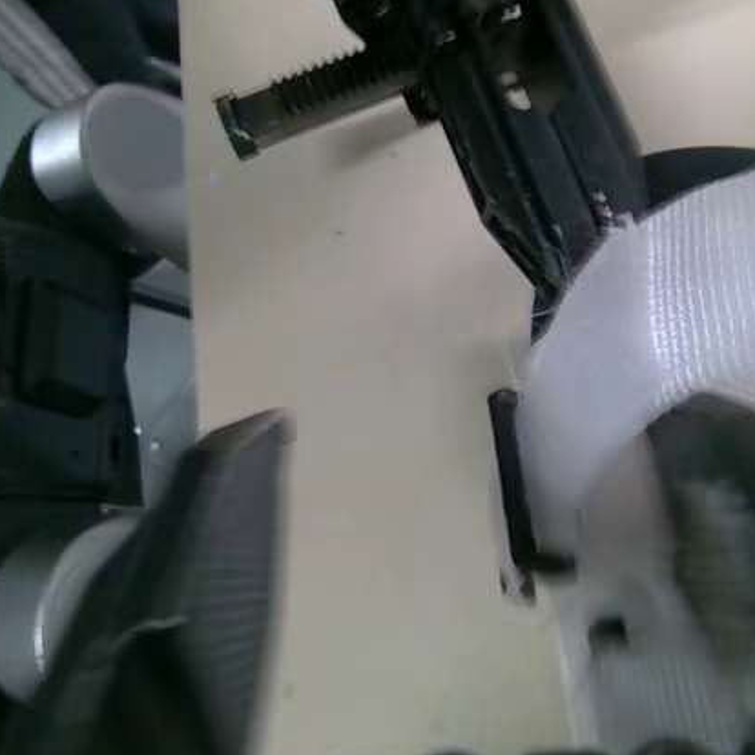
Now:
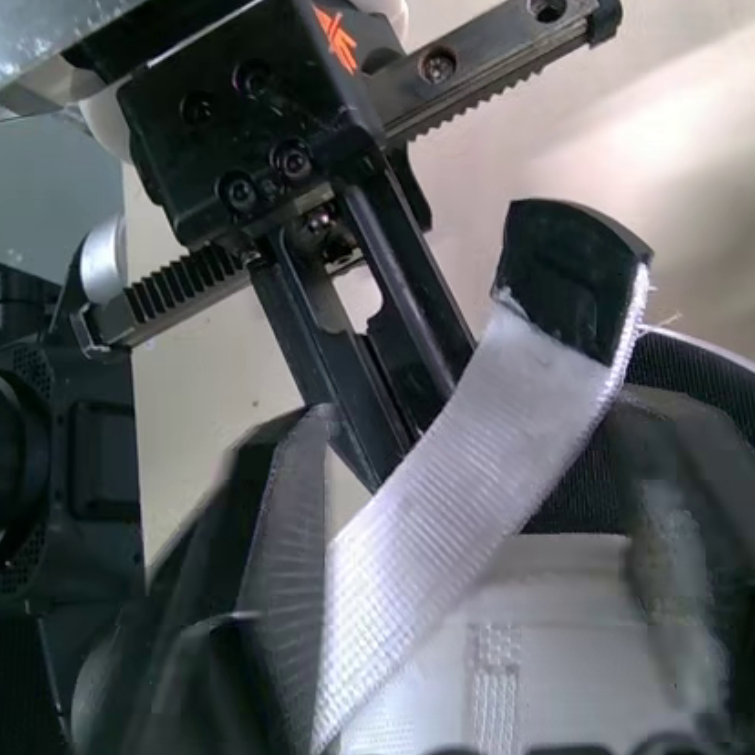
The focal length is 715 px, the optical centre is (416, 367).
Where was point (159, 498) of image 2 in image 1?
[216, 326]
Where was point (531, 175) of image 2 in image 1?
[639, 48]
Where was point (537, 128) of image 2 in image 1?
[644, 10]
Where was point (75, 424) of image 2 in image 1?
[32, 297]
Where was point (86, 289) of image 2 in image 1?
[38, 176]
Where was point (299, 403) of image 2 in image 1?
[395, 233]
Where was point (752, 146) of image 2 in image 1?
out of view
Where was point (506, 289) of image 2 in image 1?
moved
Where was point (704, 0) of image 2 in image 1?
out of view
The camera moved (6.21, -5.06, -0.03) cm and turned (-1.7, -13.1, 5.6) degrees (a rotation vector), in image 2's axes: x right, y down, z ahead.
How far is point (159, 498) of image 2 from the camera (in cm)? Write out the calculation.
Match in image 1: (216, 326)
Lens distortion: small
Corrected for the turn = (216, 326) rotated by (1.7, 13.1, -5.6) degrees = (380, 318)
Disparity in x = 380 − 159 = 221 px
Pixels from centre = 380 − 416 = -36 px
Depth = (focal length × move right − pixels from centre × move ahead) / disparity = (715 × 6.21 − (-36) × (-0.03)) / 221 = (4440.15 − 1.08) / 221 = 4439.07 / 221 = 20.1 cm
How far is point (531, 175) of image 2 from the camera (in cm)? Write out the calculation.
Match in image 1: (639, 48)
Lens distortion: small
Corrected for the turn = (639, 48) rotated by (1.7, 13.1, -5.6) degrees = (802, -43)
Disparity in x = 802 − 531 = 271 px
Pixels from centre = 802 − 416 = 386 px
Depth = (focal length × move right − pixels from centre × move ahead) / disparity = (715 × 6.21 − 386 × (-0.03)) / 271 = (4440.15 − (-11.58)) / 271 = 4451.73 / 271 = 16.4 cm
